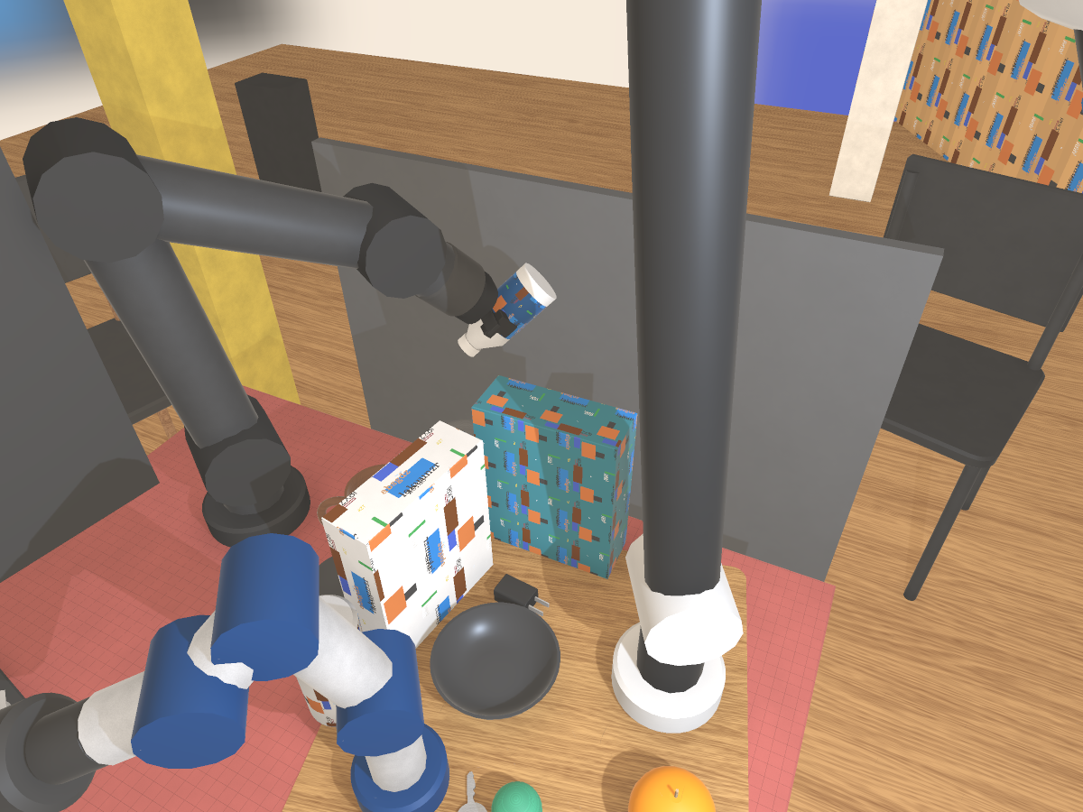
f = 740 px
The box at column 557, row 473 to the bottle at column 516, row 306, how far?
About 25.6 cm, straight-line.
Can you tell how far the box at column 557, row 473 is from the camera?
Estimated at 76.1 cm.
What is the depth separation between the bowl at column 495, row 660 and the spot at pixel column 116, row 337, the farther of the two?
107.2 cm farther.
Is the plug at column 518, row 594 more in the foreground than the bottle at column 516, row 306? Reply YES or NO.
YES.
